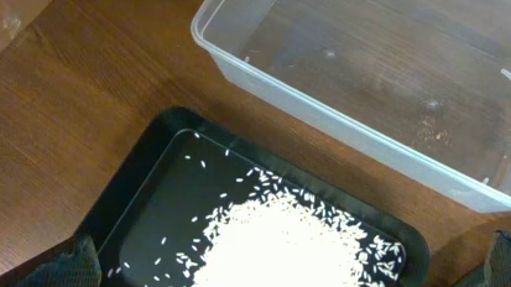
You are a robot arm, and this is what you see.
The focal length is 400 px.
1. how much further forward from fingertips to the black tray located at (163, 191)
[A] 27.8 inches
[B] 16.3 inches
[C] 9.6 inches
C
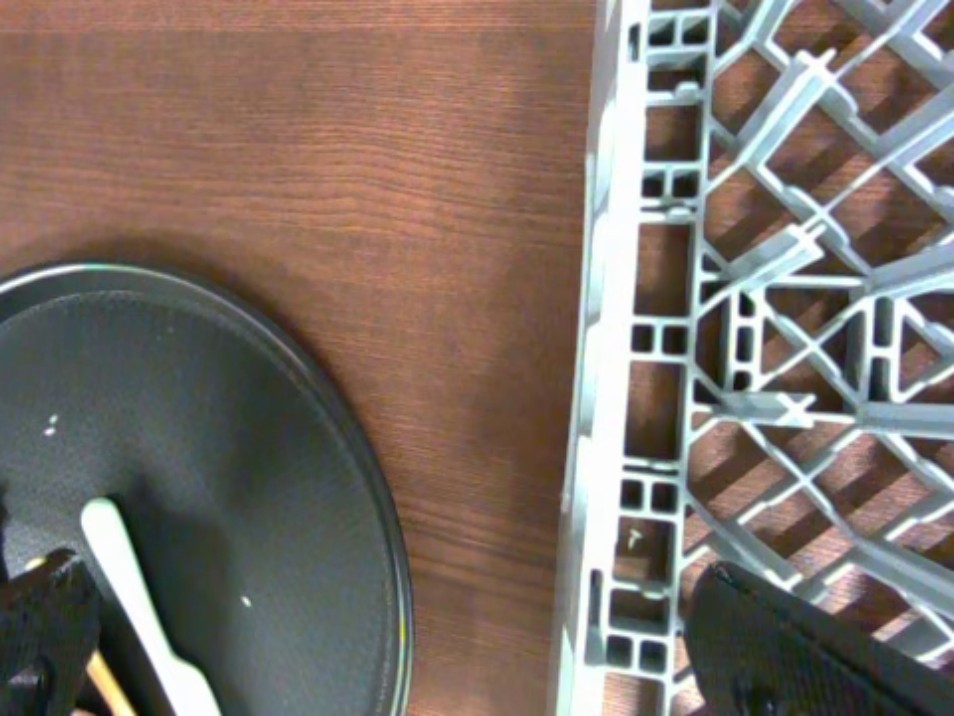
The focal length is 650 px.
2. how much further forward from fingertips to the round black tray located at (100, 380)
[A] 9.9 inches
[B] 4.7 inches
A
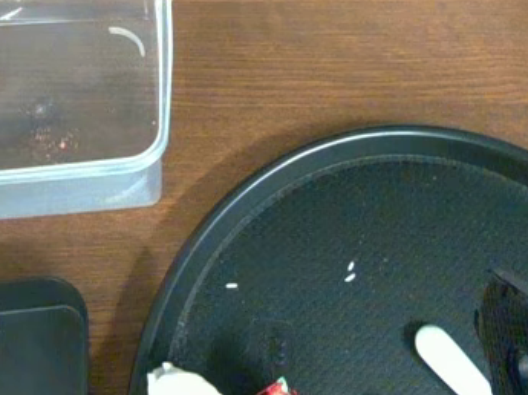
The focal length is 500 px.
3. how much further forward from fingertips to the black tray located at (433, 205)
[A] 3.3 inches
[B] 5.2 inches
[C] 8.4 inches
C
